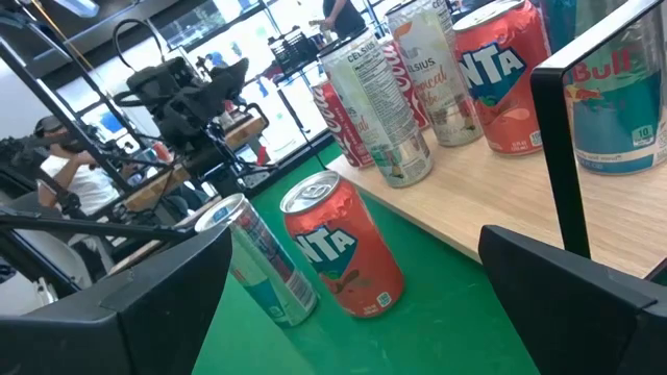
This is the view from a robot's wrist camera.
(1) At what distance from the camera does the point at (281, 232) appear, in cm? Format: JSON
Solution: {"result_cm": 51.9}
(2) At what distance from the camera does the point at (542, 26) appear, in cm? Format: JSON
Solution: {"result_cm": 25.0}
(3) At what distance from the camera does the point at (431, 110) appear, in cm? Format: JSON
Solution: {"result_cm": 35.8}
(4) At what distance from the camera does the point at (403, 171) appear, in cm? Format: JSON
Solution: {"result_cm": 34.5}
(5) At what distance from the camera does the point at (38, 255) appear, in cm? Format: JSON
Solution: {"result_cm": 57.0}
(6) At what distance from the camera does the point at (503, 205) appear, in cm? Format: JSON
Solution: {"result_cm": 26.2}
